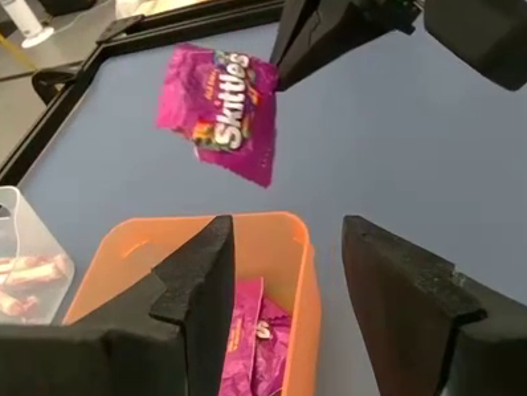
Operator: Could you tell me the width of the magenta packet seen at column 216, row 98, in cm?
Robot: Best guess: 6 cm.
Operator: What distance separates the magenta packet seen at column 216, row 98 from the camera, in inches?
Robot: Roughly 9 in from the viewpoint.
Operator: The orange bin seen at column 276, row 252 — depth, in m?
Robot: Looks like 0.24 m.
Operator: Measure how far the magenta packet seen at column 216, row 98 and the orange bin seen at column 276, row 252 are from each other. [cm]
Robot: Just about 9 cm.
